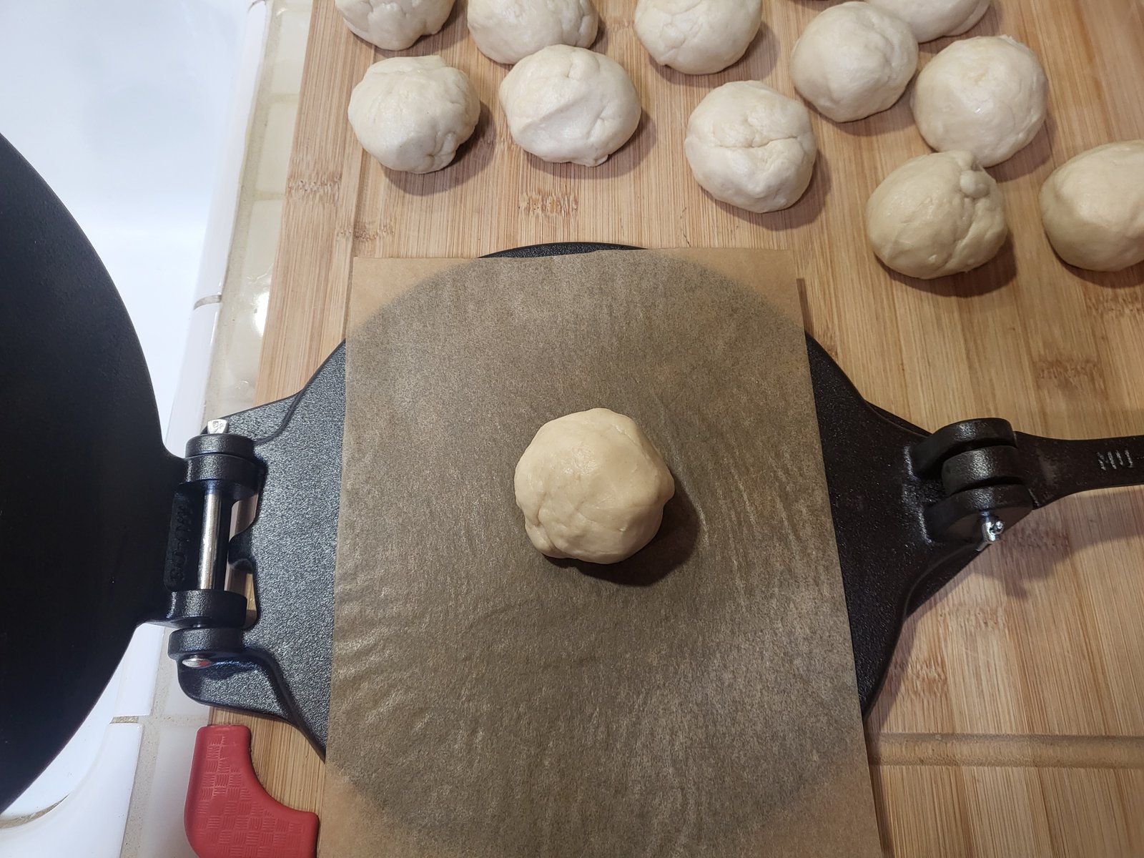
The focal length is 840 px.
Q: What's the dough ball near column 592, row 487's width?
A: 0.056 metres.
